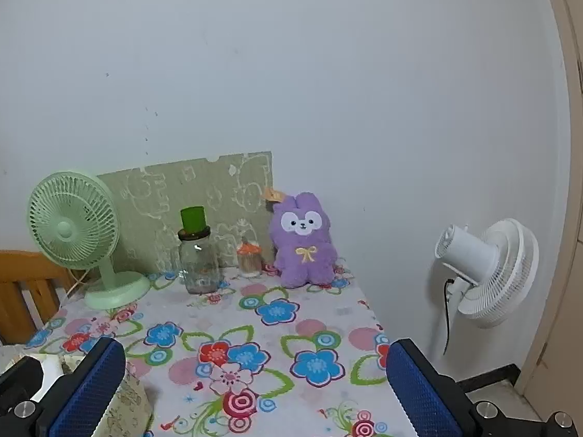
When pixel columns are numbered from the right, which object has the smaller column index, the white floor fan or the purple plush toy?
=> the white floor fan
In a horizontally flipped copy of this photo, is the purple plush toy to the left or right of the white floor fan?
=> right
